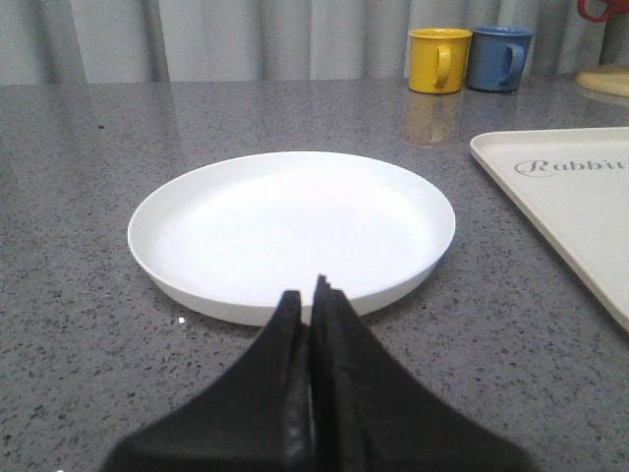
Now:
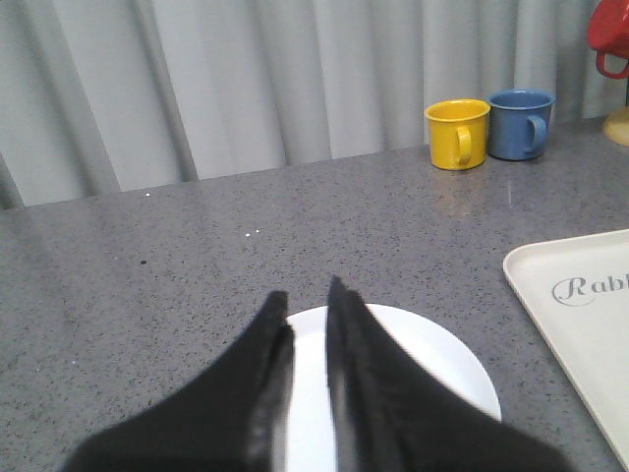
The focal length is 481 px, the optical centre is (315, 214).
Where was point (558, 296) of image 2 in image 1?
[521, 170]
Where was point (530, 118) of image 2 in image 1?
[509, 45]
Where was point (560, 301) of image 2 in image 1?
[522, 173]
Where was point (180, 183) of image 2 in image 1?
[150, 82]
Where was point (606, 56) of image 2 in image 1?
[588, 0]
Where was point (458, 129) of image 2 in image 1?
[439, 47]
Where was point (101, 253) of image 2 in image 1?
[57, 119]
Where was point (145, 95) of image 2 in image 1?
out of view
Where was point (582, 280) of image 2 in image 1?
[545, 162]
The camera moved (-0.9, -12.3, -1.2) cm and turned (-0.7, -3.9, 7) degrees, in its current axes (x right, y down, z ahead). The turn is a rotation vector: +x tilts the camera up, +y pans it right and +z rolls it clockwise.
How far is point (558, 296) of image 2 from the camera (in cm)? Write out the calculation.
Match in image 1: (521, 170)
Lens distortion: small
Corrected for the turn = (521, 170) rotated by (0.7, 3.9, -7) degrees = (554, 135)
Shift in y = 135 - 296 = -161 px
Pixels from centre = 135 - 214 = -79 px
Depth = (focal length × move down - pixels from centre × move ahead) / shift = (481 × (-12.3) - (-79) × (-1.2)) / (-161) = (-5916.3 - 94.8) / (-161) = -6011.1 / (-161) = 37.3 cm
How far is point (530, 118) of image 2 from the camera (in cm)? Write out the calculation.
Match in image 1: (509, 45)
Lens distortion: small
Corrected for the turn = (509, 45) rotated by (0.7, 3.9, -7) degrees = (526, 8)
Shift in y = 8 - 118 = -110 px
Pixels from centre = 8 - 214 = -206 px
Depth = (focal length × move down - pixels from centre × move ahead) / shift = (481 × (-12.3) - (-206) × (-1.2)) / (-110) = (-5916.3 - 247.2) / (-110) = -6163.5 / (-110) = 56.0 cm
